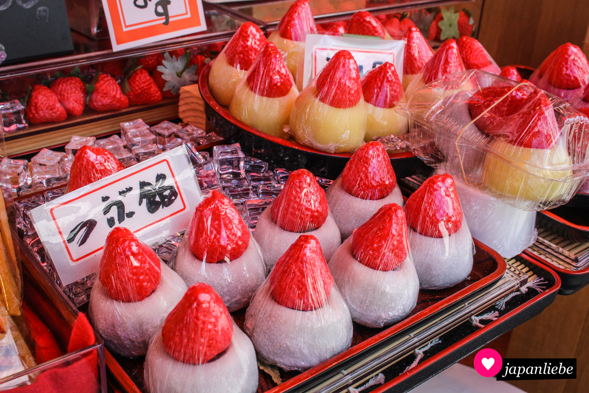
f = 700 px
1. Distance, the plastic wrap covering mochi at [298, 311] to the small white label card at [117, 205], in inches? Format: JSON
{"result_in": 5.2}
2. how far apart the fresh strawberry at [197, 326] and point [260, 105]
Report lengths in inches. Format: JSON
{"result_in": 9.6}
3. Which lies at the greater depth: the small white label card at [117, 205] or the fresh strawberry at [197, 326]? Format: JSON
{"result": "small white label card"}
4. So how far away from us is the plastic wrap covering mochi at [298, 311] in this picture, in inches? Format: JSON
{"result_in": 15.1}
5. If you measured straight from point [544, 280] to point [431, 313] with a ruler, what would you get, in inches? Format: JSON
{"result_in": 4.4}
